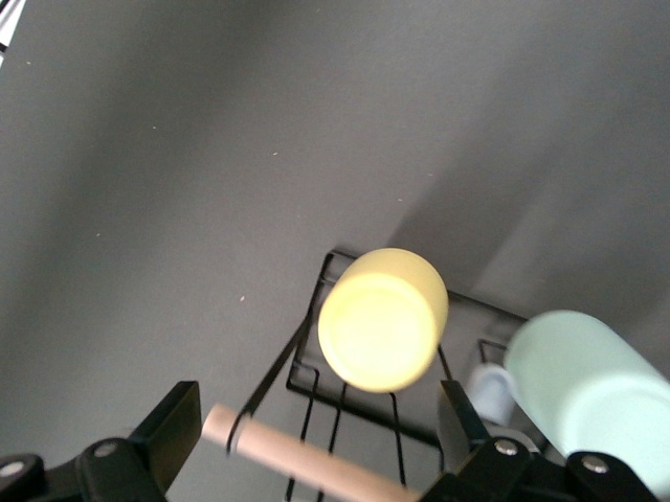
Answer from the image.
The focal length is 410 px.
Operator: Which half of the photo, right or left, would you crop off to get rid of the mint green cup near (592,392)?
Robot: right
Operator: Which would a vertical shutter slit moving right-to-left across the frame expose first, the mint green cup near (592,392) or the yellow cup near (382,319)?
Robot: the mint green cup
